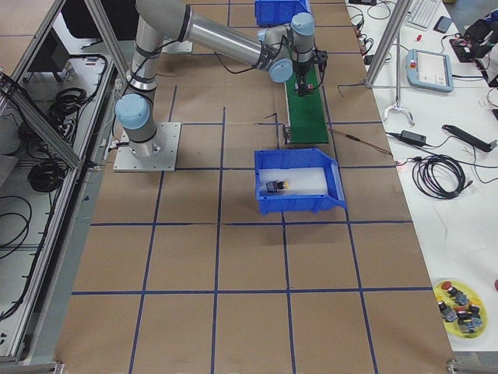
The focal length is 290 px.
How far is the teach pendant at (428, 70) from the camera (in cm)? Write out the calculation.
Real size: about 24.0 cm
Edges: (405, 68), (451, 73)
Size in the image = sqrt((451 - 405)^2 + (73 - 68)^2) = 46 px
Distance from the camera = focal length * real size / size in the image = 290 * 24.0 / 46 = 151.3 cm
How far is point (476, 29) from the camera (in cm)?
188.6
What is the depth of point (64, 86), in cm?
234.5
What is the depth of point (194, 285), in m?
0.956
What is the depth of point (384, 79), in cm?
153.7
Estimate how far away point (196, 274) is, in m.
0.973
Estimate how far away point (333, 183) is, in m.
1.078
